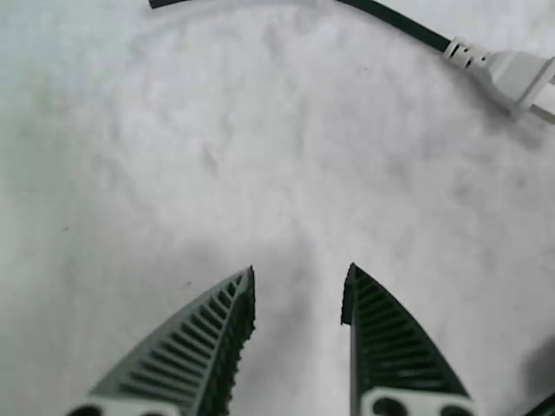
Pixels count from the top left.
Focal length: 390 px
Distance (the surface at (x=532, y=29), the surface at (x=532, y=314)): 9.6cm
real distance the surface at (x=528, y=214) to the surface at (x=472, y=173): 2.2cm
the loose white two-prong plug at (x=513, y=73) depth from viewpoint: 13.0cm
